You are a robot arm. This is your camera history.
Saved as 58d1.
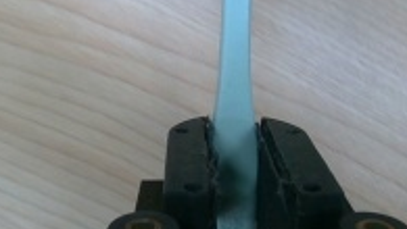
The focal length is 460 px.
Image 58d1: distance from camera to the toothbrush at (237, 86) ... 0.10 m
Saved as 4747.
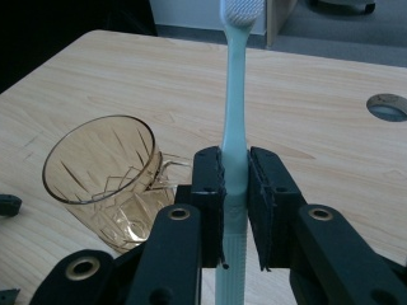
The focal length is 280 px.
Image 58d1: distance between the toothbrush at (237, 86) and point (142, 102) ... 0.06 m
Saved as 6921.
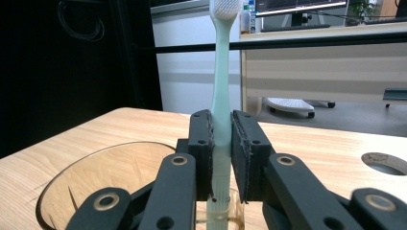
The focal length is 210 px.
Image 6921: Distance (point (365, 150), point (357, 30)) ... 0.94 m
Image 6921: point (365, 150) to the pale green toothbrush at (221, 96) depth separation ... 0.19 m
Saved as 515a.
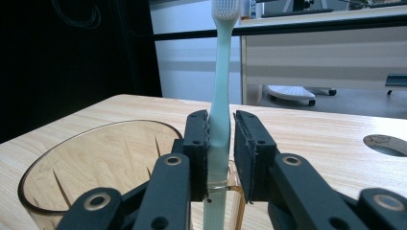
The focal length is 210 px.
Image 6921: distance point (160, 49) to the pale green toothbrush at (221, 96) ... 1.33 m
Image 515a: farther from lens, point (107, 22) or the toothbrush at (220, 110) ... point (107, 22)
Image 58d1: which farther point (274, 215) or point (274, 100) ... point (274, 100)
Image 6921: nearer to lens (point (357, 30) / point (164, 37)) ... point (357, 30)
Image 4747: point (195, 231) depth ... 0.06 m
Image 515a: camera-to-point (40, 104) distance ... 1.11 m
